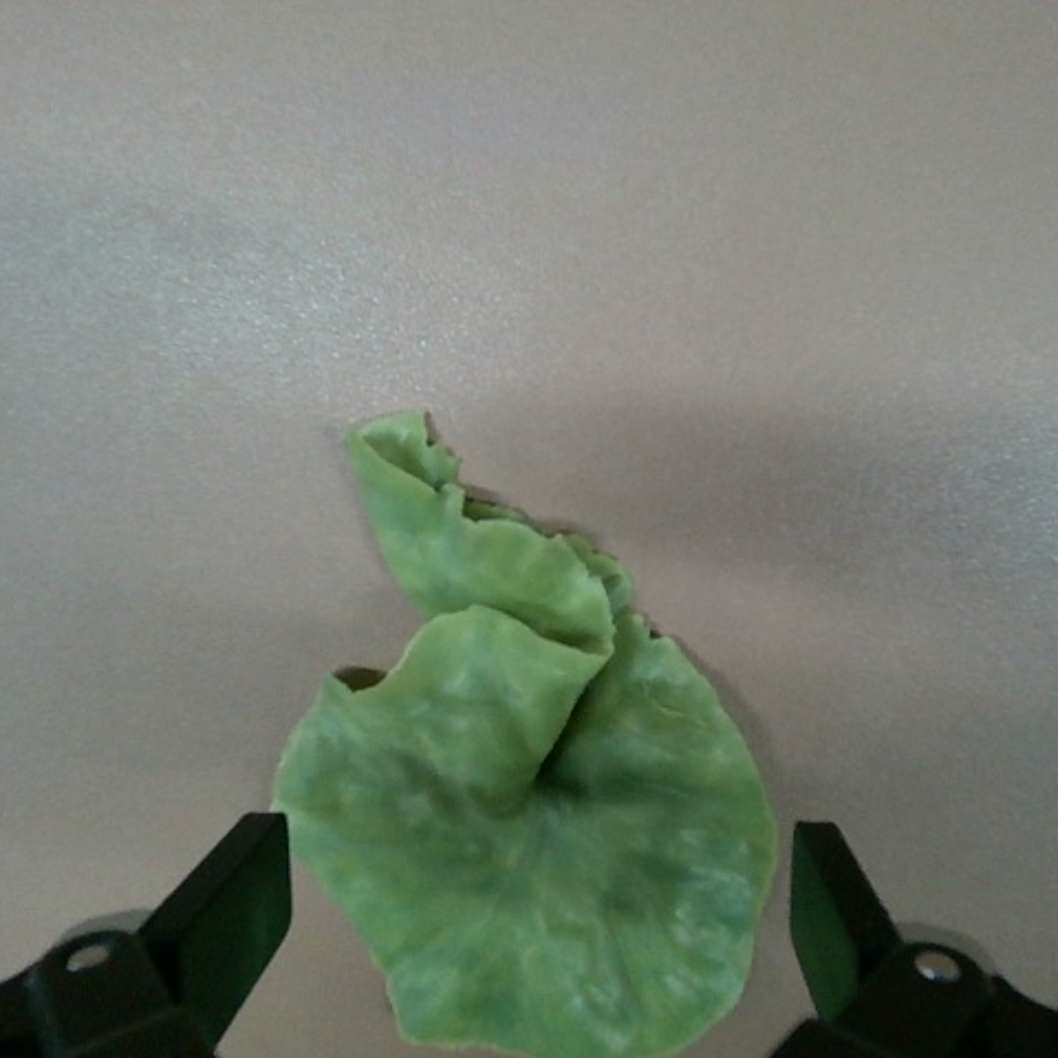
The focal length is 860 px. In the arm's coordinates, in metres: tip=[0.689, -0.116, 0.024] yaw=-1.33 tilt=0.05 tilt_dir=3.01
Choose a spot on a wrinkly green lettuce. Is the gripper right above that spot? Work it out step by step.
Wrinkly green lettuce: pixel (532, 814)
Where the gripper would land: (550, 807)
Gap right in the picture ≈ -0.004 m
Gap up in the picture ≈ -0.001 m
Picture right, in the arm's axes = (cos(yaw), sin(yaw)) = (cos(-1.33), sin(-1.33)) = (0.238, -0.971)
Picture up, in the arm's axes = (-sin(yaw), cos(yaw)) = (0.971, 0.238)
Move = gap right × picture right + gap up × picture up = -0.004 × (0.238, -0.971) + (-0.001) × (0.971, 0.238) = (-0.002, 0.004) m
New position = tip + move = (0.689, -0.116) + (-0.002, 0.004) = (0.687, -0.112) m
Length of the move = √((-0.002)² + 0.004²) = 0.004 m
Lined up (within 0.02 m)? 0.004 < 0.02, so yes
